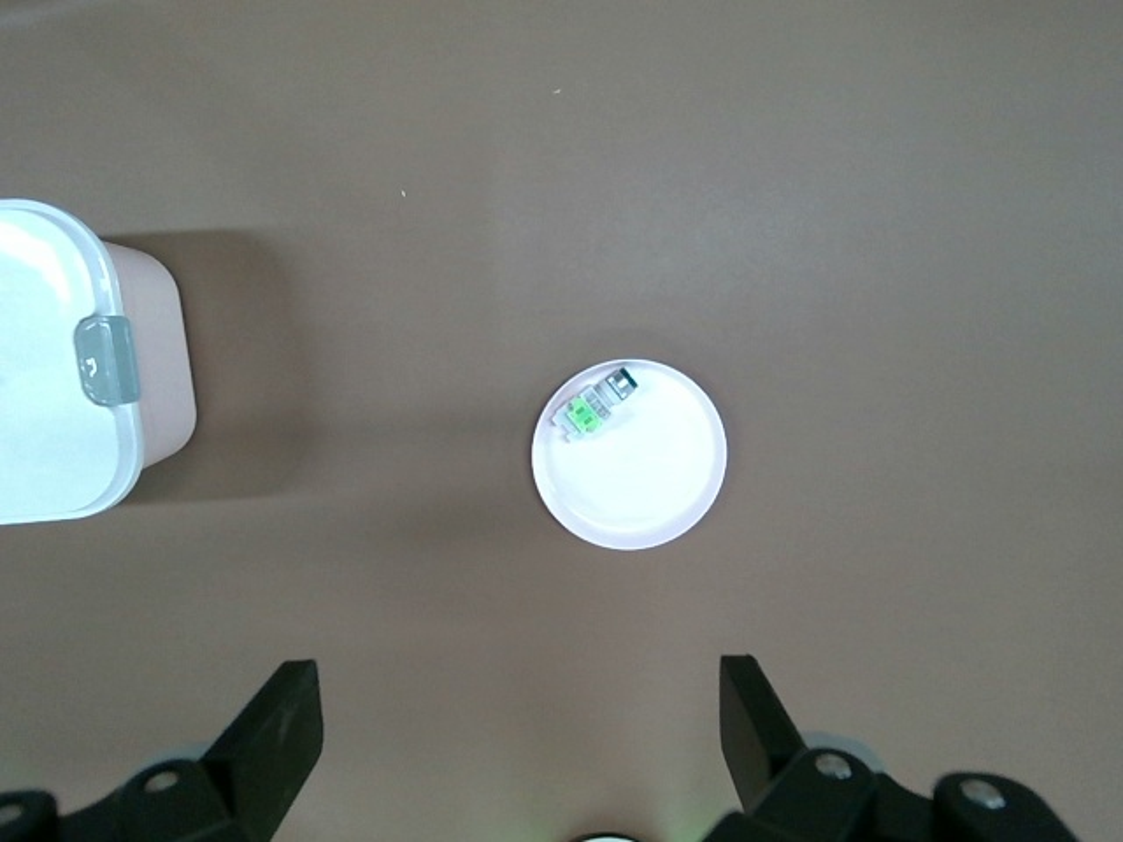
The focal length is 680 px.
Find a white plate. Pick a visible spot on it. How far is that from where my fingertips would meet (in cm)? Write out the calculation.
Where the fingertips would meet: at (520, 670), depth ≈ 16.4 cm
White plate: at (629, 486), depth ≈ 66.2 cm
Ahead = object depth - fingertip depth = 66.2 - 16.4 = 49.8 cm
Right of the fingertips ≈ 7.3 cm
Down from the fingertips ≈ 0.2 cm
Total distance = √(ahead² + right² + down²) = √(49.8² + 7.3² + 0.2²) = 50.3 cm
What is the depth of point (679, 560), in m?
0.678
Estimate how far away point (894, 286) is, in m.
0.633
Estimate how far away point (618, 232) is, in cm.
62.7
